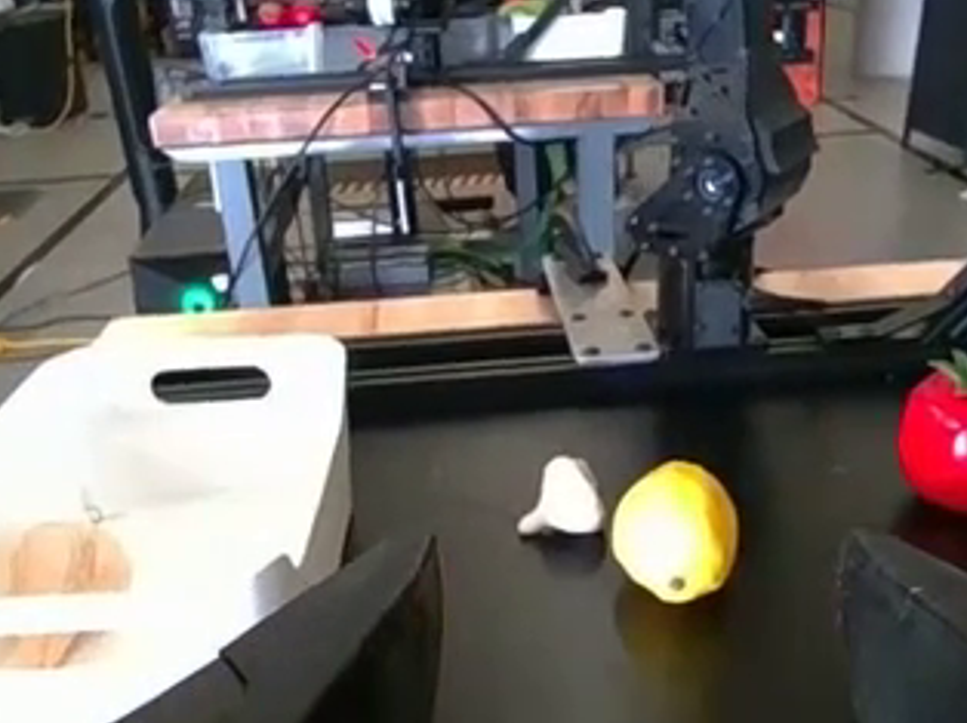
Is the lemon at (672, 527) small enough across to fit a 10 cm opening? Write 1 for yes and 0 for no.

1

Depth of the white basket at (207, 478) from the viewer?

approx. 48.8 cm

